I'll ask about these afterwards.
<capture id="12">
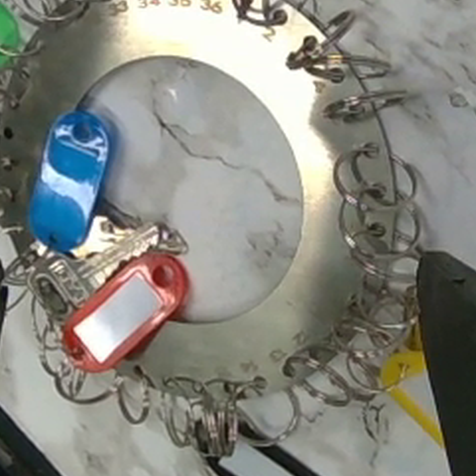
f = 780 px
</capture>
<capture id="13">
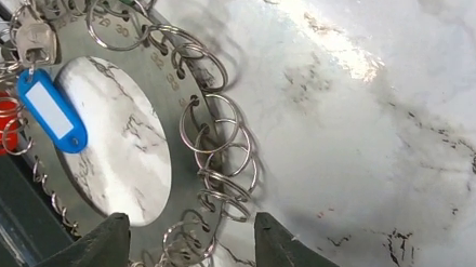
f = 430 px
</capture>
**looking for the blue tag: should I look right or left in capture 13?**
left

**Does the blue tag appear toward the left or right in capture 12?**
left

